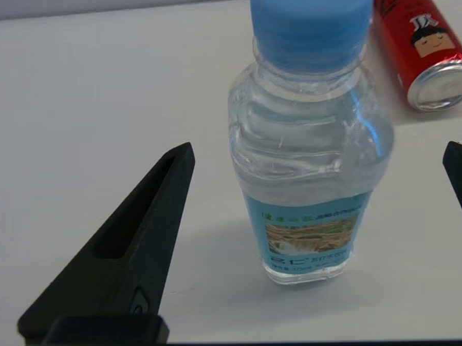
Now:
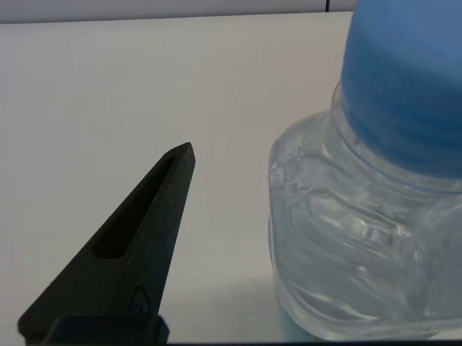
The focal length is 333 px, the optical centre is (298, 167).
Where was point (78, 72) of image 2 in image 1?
[75, 61]
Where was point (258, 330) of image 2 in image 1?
[240, 257]
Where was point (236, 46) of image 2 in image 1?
[215, 30]
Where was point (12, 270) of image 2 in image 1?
[37, 223]
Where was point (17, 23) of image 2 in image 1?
[13, 20]
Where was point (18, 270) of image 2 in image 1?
[42, 223]
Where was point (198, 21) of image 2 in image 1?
[179, 9]
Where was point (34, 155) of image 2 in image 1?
[44, 133]
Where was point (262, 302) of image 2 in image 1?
[243, 236]
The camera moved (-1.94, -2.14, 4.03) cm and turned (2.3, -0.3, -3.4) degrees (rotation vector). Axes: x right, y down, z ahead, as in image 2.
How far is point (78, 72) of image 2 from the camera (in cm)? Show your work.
In image 1: (75, 61)
Lens distortion: small
Without the rotation = (75, 61) rotated by (-2.3, 0.3, 3.4) degrees = (86, 63)
Parallax in y = 63 - 72 = -9 px, too small to triangulate
Depth ~ 29.4 cm
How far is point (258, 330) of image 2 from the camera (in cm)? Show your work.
In image 1: (240, 257)
Lens distortion: small
Without the rotation = (240, 257) rotated by (-2.3, 0.3, 3.4) degrees = (235, 268)
Parallax in y = 268 - 330 = -62 px
Pixels from centre = 268 - 167 = 101 px
Depth = (focal length * move down - pixels from centre * move ahead) / parallax = (333 * (-2.14) - 101 * 4.03) / (-62) = (-712.62 - 407.03) / (-62) = -1119.65 / (-62) = 18.1 cm
